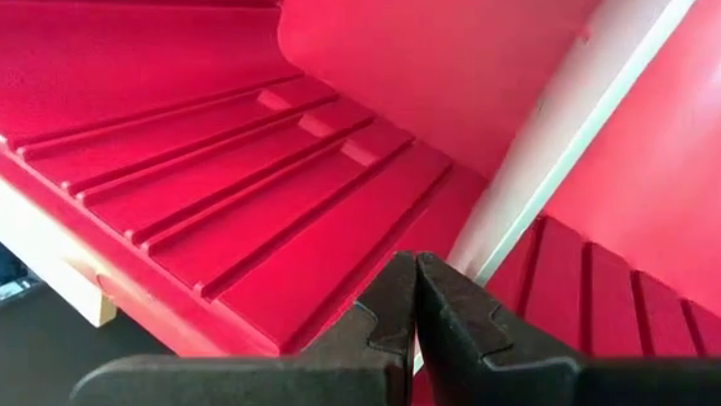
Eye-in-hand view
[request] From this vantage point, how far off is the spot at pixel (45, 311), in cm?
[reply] 59.6
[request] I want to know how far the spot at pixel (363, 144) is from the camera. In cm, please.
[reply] 24.9
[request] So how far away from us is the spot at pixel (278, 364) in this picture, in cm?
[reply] 3.5
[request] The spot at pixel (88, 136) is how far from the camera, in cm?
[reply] 17.2
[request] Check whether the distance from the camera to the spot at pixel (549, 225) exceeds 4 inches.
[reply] yes
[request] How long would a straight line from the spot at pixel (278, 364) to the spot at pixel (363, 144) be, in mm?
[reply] 220
